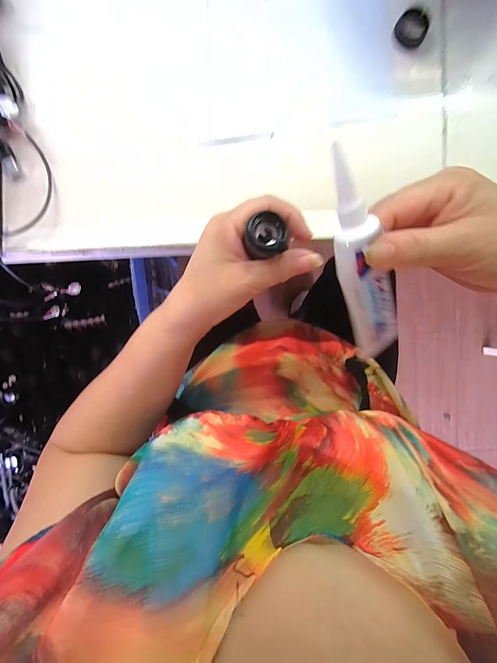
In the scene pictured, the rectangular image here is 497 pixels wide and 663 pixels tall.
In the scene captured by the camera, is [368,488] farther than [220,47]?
No

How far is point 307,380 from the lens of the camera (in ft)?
0.970

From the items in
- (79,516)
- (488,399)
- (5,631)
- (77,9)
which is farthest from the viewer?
(488,399)

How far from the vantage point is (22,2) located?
250mm

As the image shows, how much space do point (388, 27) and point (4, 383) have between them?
0.828 m

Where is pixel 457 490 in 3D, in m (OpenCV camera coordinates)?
(0.154, 0.117, 0.202)

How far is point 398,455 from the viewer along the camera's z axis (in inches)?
8.07

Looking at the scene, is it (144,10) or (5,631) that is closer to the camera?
(5,631)

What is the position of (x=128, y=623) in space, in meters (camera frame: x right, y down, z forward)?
(-0.060, 0.146, 0.137)

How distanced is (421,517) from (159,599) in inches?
6.32

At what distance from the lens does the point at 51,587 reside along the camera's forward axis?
152 mm

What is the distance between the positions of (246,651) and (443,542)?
0.125 m

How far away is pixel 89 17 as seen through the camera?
0.835 ft

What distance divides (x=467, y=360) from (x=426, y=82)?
39.93 inches

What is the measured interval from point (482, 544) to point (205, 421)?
0.655ft

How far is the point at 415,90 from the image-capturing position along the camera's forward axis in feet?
0.853

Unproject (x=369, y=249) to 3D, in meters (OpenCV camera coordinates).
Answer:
(0.067, -0.045, 0.151)

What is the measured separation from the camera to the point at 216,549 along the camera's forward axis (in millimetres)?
162

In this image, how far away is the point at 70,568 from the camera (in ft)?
0.526

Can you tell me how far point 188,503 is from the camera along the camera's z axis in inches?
6.98

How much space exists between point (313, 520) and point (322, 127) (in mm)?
357

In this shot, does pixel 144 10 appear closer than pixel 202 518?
No

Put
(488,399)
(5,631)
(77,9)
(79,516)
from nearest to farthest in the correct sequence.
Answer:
(5,631)
(79,516)
(77,9)
(488,399)
